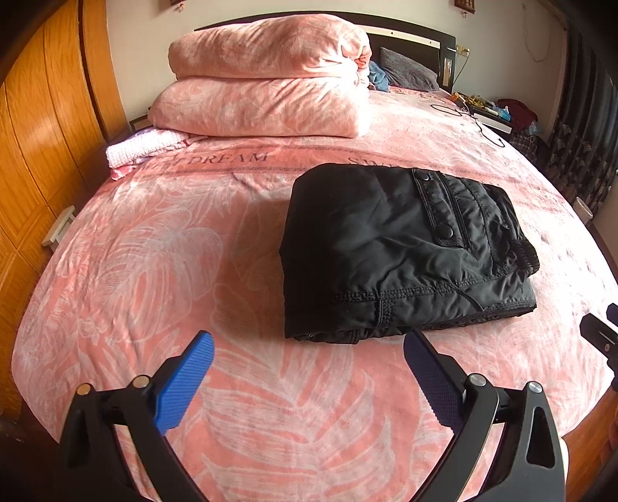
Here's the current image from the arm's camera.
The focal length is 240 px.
**Question:** Quick one: depth of the spot at <363, 154>, in millimetres? Answer in a sentence.
**Answer:** From the lens, the spot at <363, 154> is about 493 millimeters away.

**Question:** From the spot at <170, 189>, how far is the spot at <384, 81>, in millimetres? Answer in a sentence.
**Answer:** The spot at <170, 189> and the spot at <384, 81> are 1351 millimeters apart.

**Question:** For the spot at <170, 189> and the spot at <391, 263>, how much farther from the camera is the first, in millimetres? Answer in a sentence.
**Answer:** From the viewpoint, the spot at <170, 189> is farther than the spot at <391, 263> by approximately 222 millimeters.

**Question:** What's the distance from my viewpoint to the spot at <236, 255>, in millimetres? Answer in a sentence.
**Answer:** The range from the camera to the spot at <236, 255> is 311 millimeters.

**Question:** Checking: how far is the spot at <477, 175> from my camera right now, in millimetres? Answer in a sentence.
**Answer:** From the viewpoint of this photo, the spot at <477, 175> is 471 millimeters away.

**Question:** What depth would a depth sensor at the camera report for the spot at <384, 81>, in millimetres? Answer in a sentence.
**Answer:** Judging by eye, the spot at <384, 81> is 1062 millimeters from the camera.

